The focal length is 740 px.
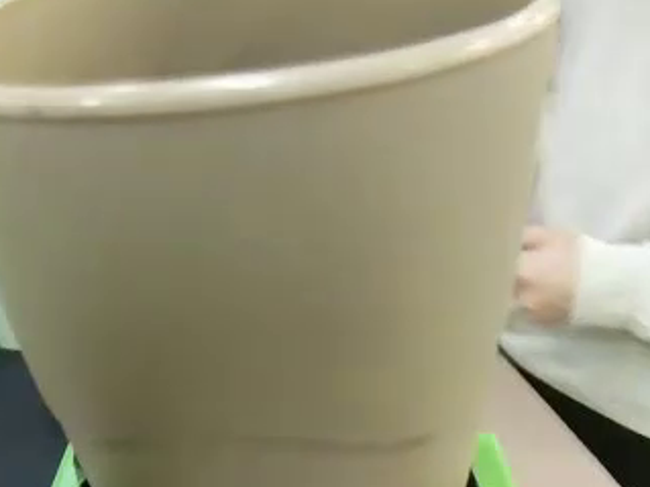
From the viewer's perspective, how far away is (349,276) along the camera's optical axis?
0.235 ft

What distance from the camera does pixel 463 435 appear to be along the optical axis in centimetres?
10.1

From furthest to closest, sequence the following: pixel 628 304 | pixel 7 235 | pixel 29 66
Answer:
1. pixel 628 304
2. pixel 29 66
3. pixel 7 235

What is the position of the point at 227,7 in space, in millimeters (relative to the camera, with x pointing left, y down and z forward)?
(16, -40, 120)

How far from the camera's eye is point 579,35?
0.659m

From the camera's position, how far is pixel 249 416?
0.266 feet

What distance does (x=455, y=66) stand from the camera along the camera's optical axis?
66 mm

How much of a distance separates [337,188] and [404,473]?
4.7cm

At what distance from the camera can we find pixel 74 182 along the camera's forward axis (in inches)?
2.54

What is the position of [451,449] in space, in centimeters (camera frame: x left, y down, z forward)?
(-1.8, 2.9, 10.0)

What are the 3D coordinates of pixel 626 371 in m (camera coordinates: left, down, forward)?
(-0.277, 0.116, 0.634)

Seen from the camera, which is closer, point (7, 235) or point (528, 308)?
point (7, 235)

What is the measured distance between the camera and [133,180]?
6.4cm

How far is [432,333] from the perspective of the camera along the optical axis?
8.1cm

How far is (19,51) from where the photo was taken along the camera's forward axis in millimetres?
99

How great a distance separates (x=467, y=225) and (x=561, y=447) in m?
0.505

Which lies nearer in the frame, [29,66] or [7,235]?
[7,235]

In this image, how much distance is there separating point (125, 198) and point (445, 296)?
0.035 meters

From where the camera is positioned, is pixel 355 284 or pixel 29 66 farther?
pixel 29 66

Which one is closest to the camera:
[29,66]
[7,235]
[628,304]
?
[7,235]

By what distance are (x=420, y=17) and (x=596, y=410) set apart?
2.123 ft

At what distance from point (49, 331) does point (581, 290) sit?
539 mm

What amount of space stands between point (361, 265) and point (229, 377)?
0.019m
